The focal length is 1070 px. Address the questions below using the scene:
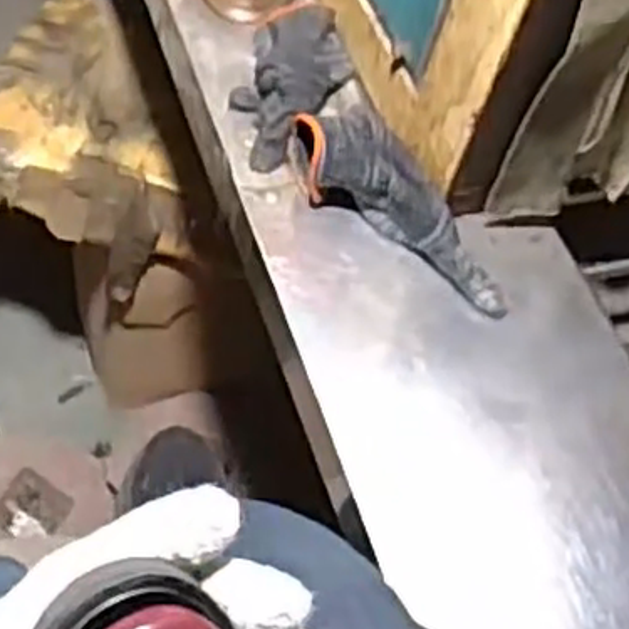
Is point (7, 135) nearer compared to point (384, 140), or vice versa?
point (384, 140)

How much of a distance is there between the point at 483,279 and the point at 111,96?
1.912 ft

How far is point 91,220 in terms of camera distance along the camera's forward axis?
111.9 centimetres

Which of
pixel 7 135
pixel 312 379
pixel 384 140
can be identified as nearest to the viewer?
pixel 312 379

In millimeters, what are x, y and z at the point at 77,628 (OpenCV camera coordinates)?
(-59, 77, 269)

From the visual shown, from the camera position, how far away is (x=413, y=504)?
2.168 ft

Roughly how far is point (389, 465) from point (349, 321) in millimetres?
102

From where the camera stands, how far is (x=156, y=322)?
125.7 centimetres

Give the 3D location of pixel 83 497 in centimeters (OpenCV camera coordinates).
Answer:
(-27.7, 21.7, 128.1)

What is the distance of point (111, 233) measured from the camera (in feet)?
3.69

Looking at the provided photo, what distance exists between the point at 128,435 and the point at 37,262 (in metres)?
0.28

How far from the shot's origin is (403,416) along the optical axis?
2.263ft

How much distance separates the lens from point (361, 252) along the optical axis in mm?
754

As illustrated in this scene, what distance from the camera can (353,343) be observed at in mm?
713

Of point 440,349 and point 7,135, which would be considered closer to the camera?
point 440,349

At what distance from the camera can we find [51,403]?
1.47 meters

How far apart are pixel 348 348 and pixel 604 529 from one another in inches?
7.07

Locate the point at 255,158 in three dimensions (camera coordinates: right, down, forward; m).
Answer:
(-0.043, -0.114, 0.778)

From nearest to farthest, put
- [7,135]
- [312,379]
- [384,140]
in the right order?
[312,379], [384,140], [7,135]

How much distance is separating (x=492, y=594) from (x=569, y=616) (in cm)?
4.2

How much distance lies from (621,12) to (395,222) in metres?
0.20

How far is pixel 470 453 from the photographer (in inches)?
26.99
